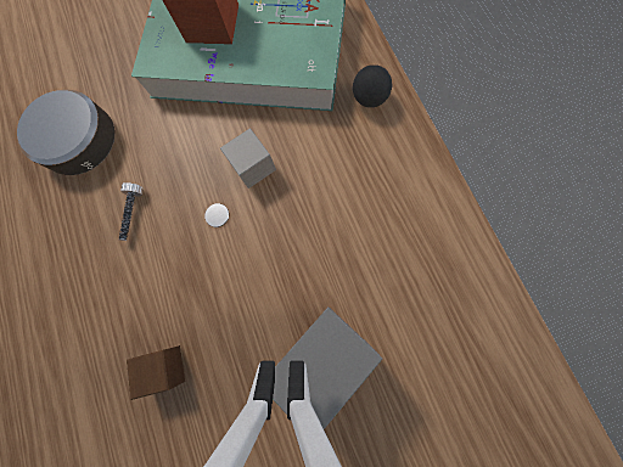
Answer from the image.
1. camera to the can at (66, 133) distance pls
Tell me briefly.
It's 31.5 cm away.
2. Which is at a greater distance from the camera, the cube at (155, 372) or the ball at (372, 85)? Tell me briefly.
That would be the ball.
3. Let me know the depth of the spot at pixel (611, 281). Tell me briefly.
Somewhere near 103.8 cm.
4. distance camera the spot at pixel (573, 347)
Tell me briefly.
Looks like 100.2 cm.
